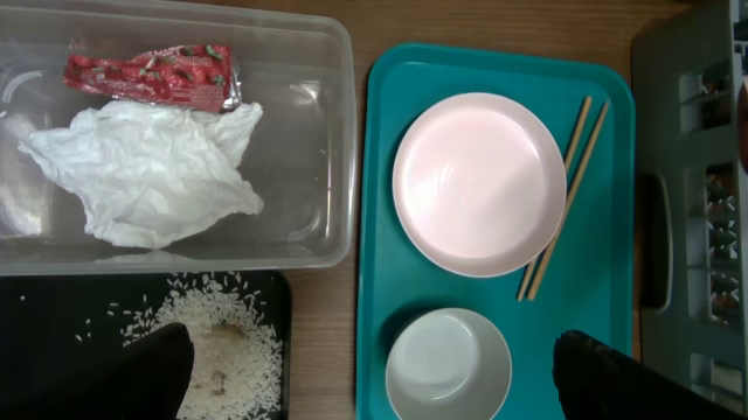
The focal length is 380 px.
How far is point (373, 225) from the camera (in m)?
0.385
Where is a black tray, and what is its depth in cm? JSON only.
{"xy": [66, 299], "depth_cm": 33.6}
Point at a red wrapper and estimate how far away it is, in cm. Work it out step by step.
Pixel: (182, 75)
Endpoints: (64, 83), (235, 77)
Size in pixels = sqrt((235 - 64)^2 + (83 - 77)^2) = 171 px
Physical size: about 13.4 cm
Distance = focal length * physical size / size in pixels = 380 * 13.4 / 171 = 29.8 cm
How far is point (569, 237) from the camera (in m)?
0.422
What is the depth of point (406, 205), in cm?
39.0
